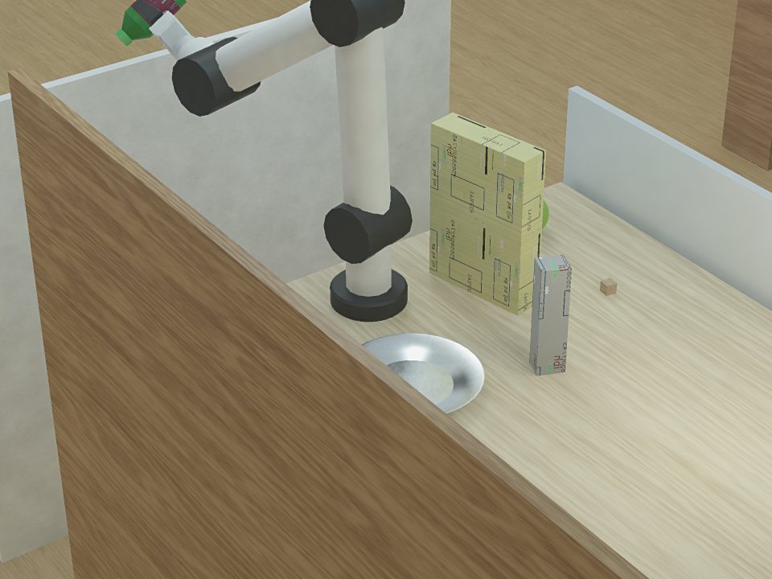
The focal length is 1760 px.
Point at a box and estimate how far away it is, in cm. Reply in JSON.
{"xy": [550, 314], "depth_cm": 267.3}
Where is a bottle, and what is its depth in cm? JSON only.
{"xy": [140, 23], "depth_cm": 294.9}
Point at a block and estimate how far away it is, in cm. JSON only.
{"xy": [608, 286], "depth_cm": 291.4}
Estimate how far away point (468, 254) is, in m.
2.897
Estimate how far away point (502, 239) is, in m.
2.825
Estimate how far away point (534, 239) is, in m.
2.824
